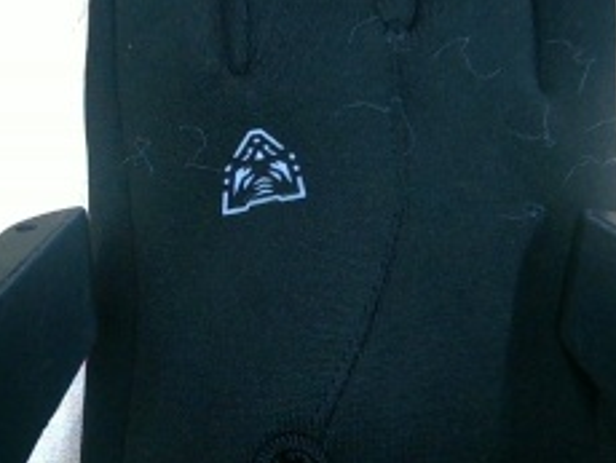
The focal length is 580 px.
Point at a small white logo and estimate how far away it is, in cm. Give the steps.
Location: (263, 177)
Edge pixels: (225, 176), (296, 160)
Span in the image = √((296 - 225)² + (176 - 160)²) = 73 px
Real span ≈ 1.3 cm
Distance = focal length × real span / span in the image = 580 × 1.3 / 73 = 10.3 cm
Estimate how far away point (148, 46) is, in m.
0.116
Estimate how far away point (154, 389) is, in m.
0.095
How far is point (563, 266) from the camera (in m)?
0.105
